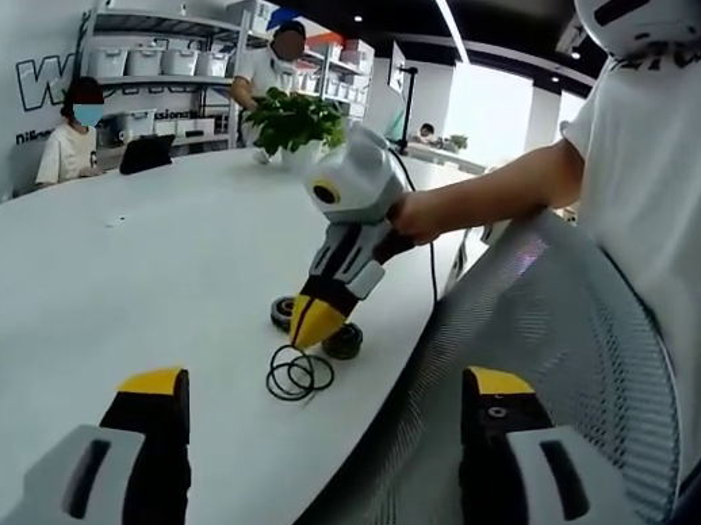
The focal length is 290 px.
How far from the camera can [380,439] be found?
21.9 centimetres

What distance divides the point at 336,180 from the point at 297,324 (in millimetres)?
127

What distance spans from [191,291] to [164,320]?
0.06m

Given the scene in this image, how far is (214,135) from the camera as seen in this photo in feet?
7.33

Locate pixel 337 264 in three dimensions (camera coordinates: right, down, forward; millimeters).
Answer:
(-12, 2, 267)

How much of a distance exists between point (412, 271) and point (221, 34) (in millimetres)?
3049

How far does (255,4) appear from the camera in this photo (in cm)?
184.7

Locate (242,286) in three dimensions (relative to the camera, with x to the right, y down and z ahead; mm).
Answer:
(-141, 33, 358)

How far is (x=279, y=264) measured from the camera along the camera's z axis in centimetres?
42.1

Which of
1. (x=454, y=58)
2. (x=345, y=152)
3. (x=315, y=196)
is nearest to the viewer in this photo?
(x=345, y=152)

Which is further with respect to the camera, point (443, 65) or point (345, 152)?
point (443, 65)

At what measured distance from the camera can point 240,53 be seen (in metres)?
1.99

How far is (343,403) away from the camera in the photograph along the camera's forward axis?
23.4 centimetres

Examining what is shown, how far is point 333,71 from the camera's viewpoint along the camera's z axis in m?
3.88

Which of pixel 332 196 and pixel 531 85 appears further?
pixel 531 85

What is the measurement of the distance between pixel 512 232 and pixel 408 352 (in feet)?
0.69

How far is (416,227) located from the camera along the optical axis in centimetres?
27.8
